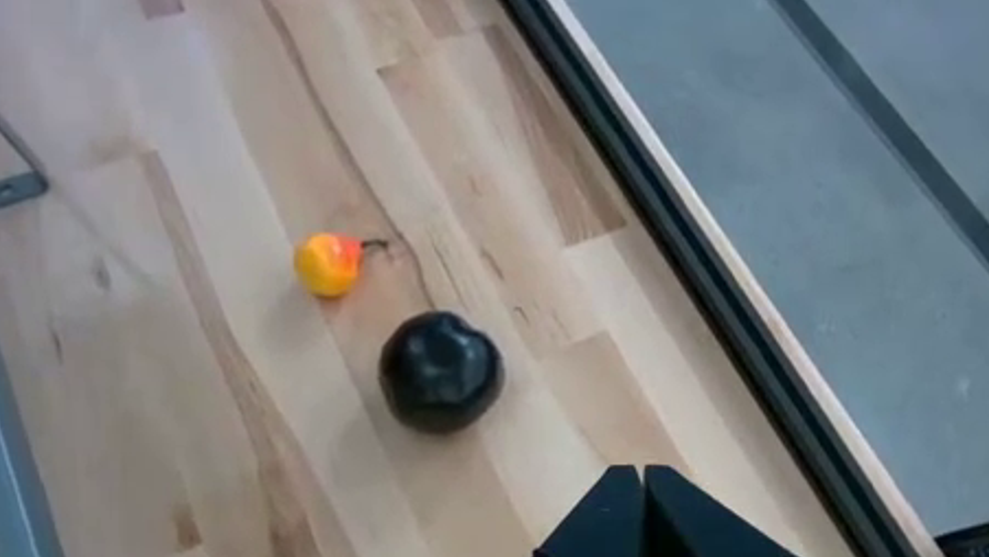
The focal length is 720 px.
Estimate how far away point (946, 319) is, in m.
1.48
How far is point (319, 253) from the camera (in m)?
0.35
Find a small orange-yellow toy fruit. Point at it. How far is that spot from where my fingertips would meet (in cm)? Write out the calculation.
Where the fingertips would meet: at (658, 503), depth ≈ 10.9 cm
Small orange-yellow toy fruit: at (332, 253), depth ≈ 35.5 cm
Ahead = object depth - fingertip depth = 35.5 - 10.9 = 24.6 cm
Right of the fingertips ≈ -13.8 cm
Down from the fingertips ≈ -8.2 cm
Distance = √(ahead² + right² + down²) = √(24.6² + (-13.8)² + (-8.2)²) = 29.4 cm
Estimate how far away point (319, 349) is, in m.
0.36
